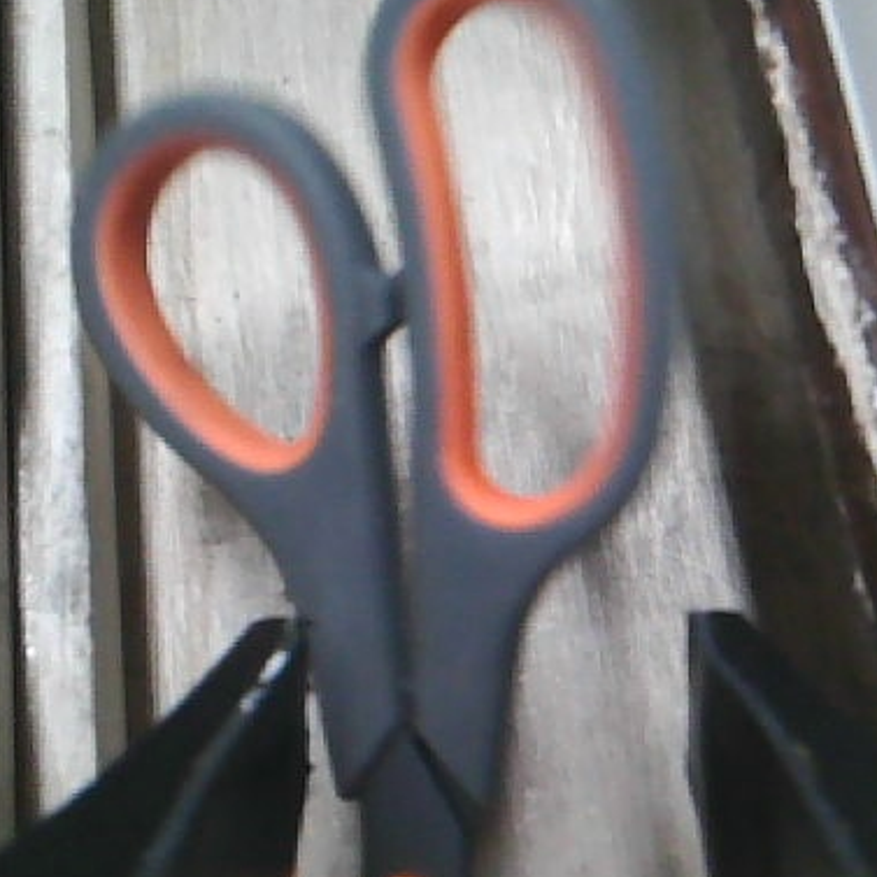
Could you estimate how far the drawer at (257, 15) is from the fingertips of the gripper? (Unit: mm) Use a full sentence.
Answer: Measured from the fingertips, the drawer at (257, 15) is 168 mm away.
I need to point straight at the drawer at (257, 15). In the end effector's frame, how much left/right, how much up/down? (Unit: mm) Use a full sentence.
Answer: It's 50 mm left and 60 mm up in the gripper's frame.
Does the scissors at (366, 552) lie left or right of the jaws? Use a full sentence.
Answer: Relative to my fingers, the scissors at (366, 552) are on my left.
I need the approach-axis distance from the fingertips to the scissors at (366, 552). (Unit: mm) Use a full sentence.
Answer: The axial distance from the jaws to the scissors at (366, 552) is 15 mm.
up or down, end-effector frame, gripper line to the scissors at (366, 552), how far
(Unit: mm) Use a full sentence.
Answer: To line the gripper up with the scissors at (366, 552) in its own frame, it must move 8 mm up.
